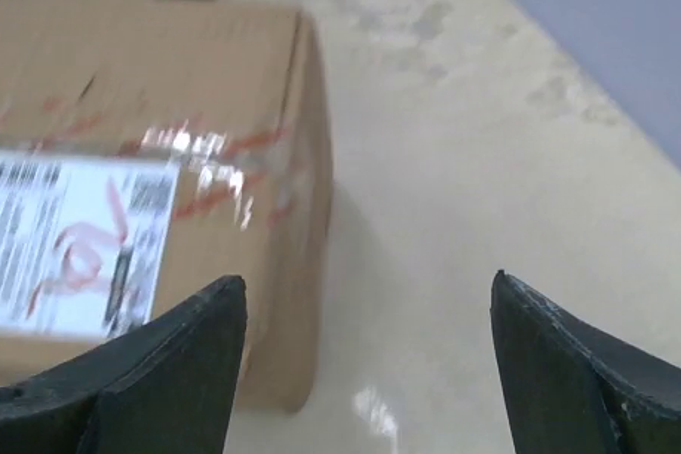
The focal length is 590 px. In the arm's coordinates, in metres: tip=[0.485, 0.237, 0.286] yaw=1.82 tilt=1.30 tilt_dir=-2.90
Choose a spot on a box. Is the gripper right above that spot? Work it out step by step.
Box: at (109, 152)
Where the gripper would land: (364, 406)
Gap right in the picture ≈ -0.112 m
Gap up in the picture ≈ 0.084 m
Picture right, in the arm's axes = (cos(yaw), sin(yaw)) = (cos(1.82), sin(1.82)) = (-0.247, 0.969)
Picture up, in the arm's axes = (-sin(yaw), cos(yaw)) = (-0.969, -0.247)
Move = gap right · picture right + gap up · picture up = -0.112 · (-0.247, 0.969) + 0.084 · (-0.969, -0.247) = (-0.054, -0.129) m
Goal = tip + move = (0.485, 0.237) + (-0.054, -0.129) = (0.431, 0.108) m
Distance to move = √((-0.054)² + (-0.129)²) = 0.140 m
Lined up (within 0.02 m)? 0.140 ≥ 0.02, so no
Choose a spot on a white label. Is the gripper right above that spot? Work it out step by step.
White label: at (9, 241)
Where the gripper would land: (364, 406)
Gap right in the picture ≈ -0.147 m
Gap up in the picture ≈ 0.044 m
Picture right, in the arm's axes = (cos(yaw), sin(yaw)) = (cos(1.82), sin(1.82)) = (-0.247, 0.969)
Picture up, in the arm's axes = (-sin(yaw), cos(yaw)) = (-0.969, -0.247)
Move = gap right · picture right + gap up · picture up = -0.147 · (-0.247, 0.969) + 0.044 · (-0.969, -0.247) = (-0.006, -0.153) m
Goal = tip + move = (0.485, 0.237) + (-0.006, -0.153) = (0.479, 0.084) m
Distance to move = √((-0.006)² + (-0.153)²) = 0.153 m
Lined up (within 0.02 m)? 0.153 ≥ 0.02, so no
